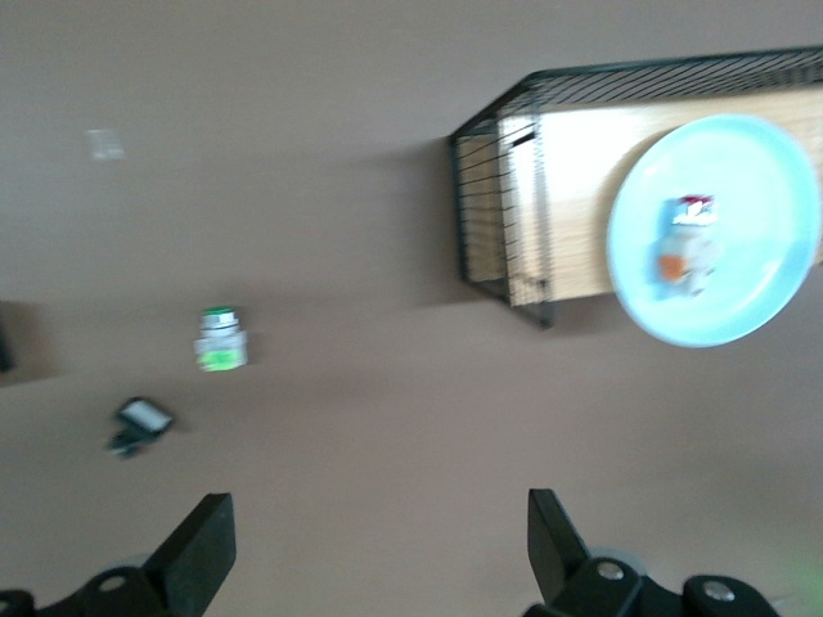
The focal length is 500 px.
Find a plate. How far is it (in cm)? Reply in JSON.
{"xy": [741, 160], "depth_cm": 40.6}
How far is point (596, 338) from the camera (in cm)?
60.1
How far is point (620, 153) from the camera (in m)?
0.39
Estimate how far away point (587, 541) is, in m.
0.66
